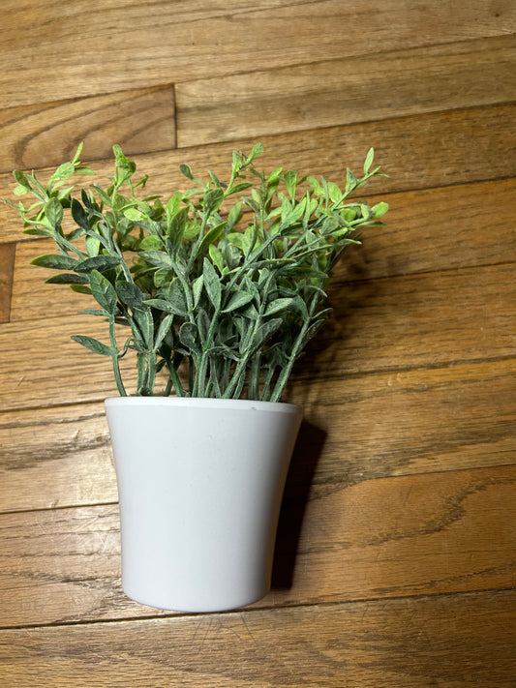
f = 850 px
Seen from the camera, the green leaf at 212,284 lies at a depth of 41 cm.
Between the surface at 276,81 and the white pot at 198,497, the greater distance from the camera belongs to the surface at 276,81.
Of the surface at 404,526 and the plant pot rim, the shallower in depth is the plant pot rim.
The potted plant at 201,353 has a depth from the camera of 42 cm.
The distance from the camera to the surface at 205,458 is 42 cm.
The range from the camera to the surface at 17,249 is 55 cm.
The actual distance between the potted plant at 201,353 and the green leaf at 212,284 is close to 4 cm.
